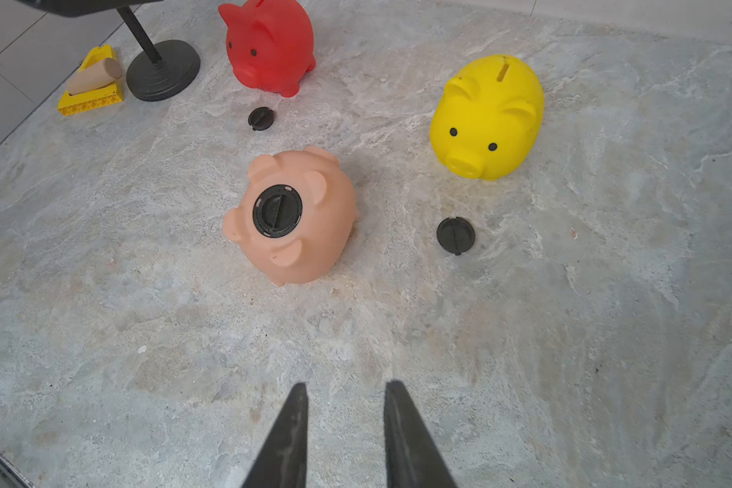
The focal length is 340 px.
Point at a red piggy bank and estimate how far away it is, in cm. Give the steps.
Location: (268, 25)
Endpoints: (227, 54), (313, 37)
Apparent span = √((313 − 227)² + (54 − 37)²) = 88 px
Physical span ≈ 11.1 cm
Depth = focal length × physical span ÷ apparent span = 340 × 11.1 ÷ 88 = 42.9 cm
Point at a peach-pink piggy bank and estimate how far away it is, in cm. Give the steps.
Location: (288, 225)
Endpoints: (264, 272), (324, 149)
Apparent span = √((324 − 264)² + (272 − 149)²) = 137 px
Physical span ≈ 11.5 cm
Depth = focal length × physical span ÷ apparent span = 340 × 11.5 ÷ 137 = 28.5 cm
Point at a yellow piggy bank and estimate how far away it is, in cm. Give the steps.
Location: (487, 118)
Endpoints: (442, 98), (536, 136)
Apparent span = √((536 − 442)² + (136 − 98)²) = 101 px
Physical span ≈ 9.2 cm
Depth = focal length × physical span ÷ apparent span = 340 × 9.2 ÷ 101 = 31.0 cm
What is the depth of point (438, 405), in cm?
28.7
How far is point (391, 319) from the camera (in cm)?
32.4
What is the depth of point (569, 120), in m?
0.399
